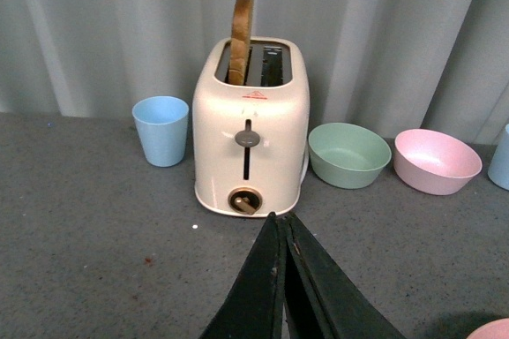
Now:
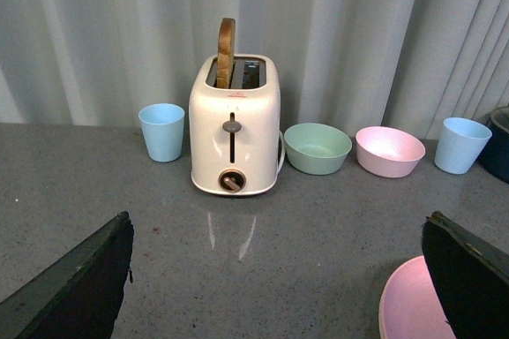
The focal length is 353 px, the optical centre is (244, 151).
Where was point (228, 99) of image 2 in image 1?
[243, 101]
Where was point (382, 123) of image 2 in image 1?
[423, 121]
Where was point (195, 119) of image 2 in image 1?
[201, 124]
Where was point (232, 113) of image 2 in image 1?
[248, 120]
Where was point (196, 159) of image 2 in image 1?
[201, 172]
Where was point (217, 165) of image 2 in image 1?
[227, 181]
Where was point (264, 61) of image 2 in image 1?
[288, 47]
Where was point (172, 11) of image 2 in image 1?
out of view
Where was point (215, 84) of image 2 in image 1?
[227, 77]
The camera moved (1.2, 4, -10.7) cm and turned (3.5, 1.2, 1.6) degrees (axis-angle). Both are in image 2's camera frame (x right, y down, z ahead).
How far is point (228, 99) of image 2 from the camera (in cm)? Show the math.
In image 1: (243, 101)
Lens distortion: small
Corrected for the turn = (243, 101) rotated by (-3.5, -1.2, -1.6) degrees = (235, 123)
Shift in y = 123 - 99 = 24 px
Pixels from centre = 123 - 151 = -28 px
Depth = (focal length * move down - pixels from centre * move ahead) / shift = (353 * 4 - (-28) * (-10.7)) / 24 = (1412 - 299.6) / 24 = 1112.4 / 24 = 46.4 cm
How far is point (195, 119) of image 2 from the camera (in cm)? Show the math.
In image 1: (201, 124)
Lens distortion: small
Corrected for the turn = (201, 124) rotated by (-3.5, -1.2, -1.6) degrees = (193, 147)
Shift in y = 147 - 119 = 28 px
Pixels from centre = 147 - 151 = -4 px
Depth = (focal length * move down - pixels from centre * move ahead) / shift = (353 * 4 - (-4) * (-10.7)) / 28 = (1412 - 42.8) / 28 = 1369.2 / 28 = 48.9 cm
